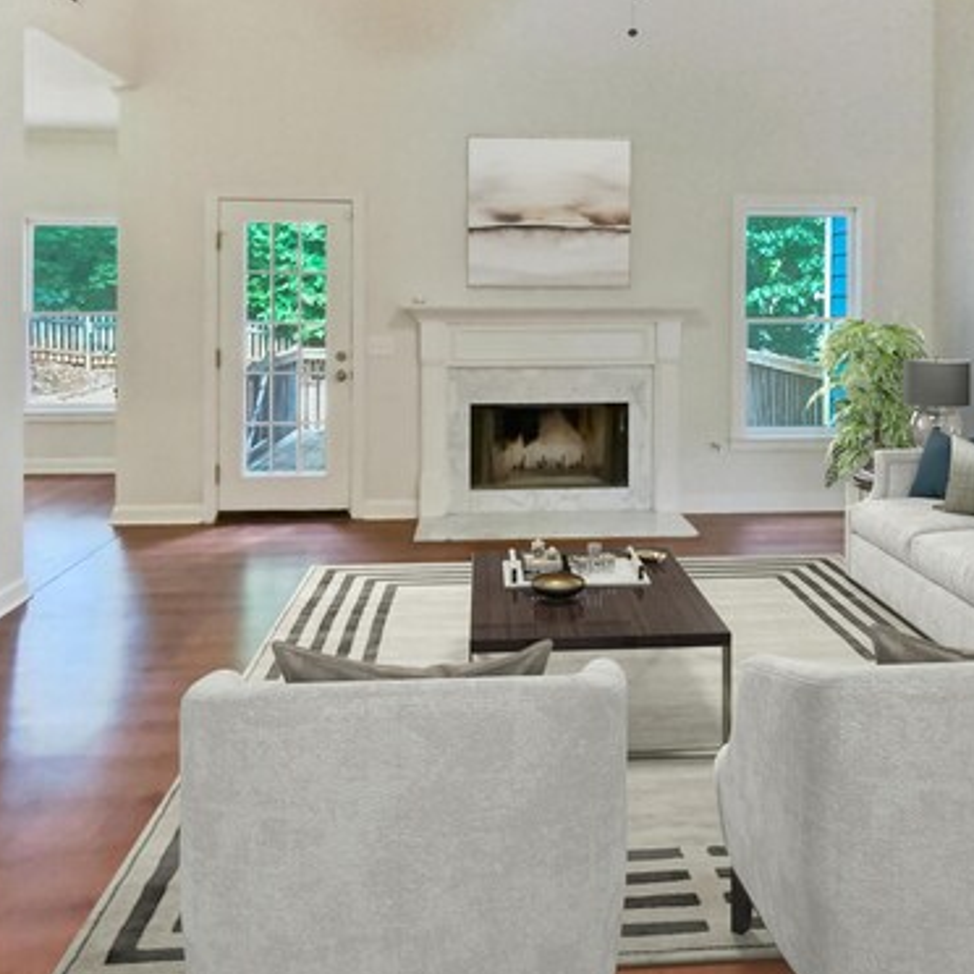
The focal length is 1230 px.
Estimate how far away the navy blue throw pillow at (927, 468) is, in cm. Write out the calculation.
Endpoints: (940, 428), (918, 498)
Actual size: about 35.1 cm
Apparent size = sqrt((940 - 918)^2 + (498 - 428)^2) = 73 px
Depth = focal length * actual size / apparent size = 1230 * 35.1 / 73 = 591.4 cm
